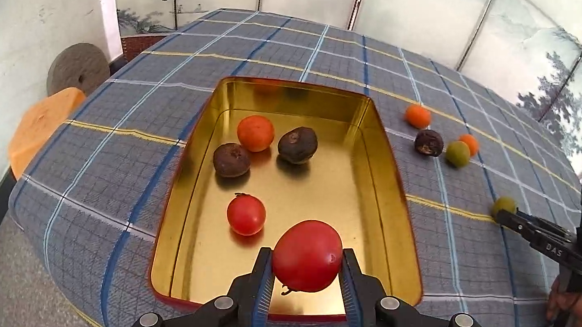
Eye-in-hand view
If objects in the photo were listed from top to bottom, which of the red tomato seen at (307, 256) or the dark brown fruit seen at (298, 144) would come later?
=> The red tomato.
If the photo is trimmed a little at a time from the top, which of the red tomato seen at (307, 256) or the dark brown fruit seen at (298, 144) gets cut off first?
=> The dark brown fruit.
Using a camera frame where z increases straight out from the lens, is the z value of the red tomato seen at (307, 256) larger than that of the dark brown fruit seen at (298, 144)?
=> No.
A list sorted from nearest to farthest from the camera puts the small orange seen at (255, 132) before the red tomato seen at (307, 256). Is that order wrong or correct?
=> Wrong.
